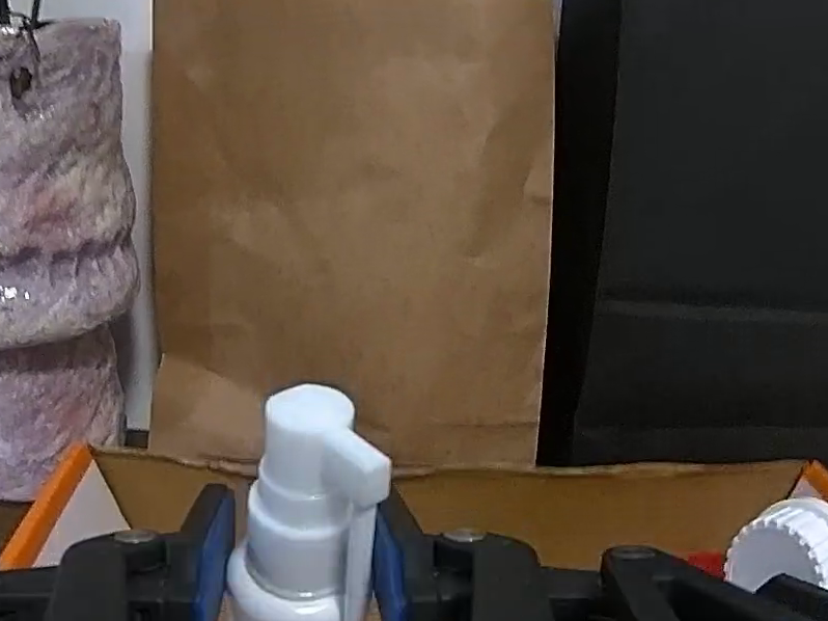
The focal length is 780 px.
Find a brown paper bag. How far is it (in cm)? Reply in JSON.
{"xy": [349, 140], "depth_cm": 36.1}
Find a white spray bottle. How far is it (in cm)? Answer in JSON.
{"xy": [297, 581], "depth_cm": 12.0}
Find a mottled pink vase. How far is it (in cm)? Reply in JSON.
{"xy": [8, 191], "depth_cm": 31.5}
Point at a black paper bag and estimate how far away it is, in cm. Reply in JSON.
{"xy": [781, 88], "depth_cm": 29.6}
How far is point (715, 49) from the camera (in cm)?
29.4
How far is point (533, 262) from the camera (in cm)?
36.4
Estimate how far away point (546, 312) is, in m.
0.37
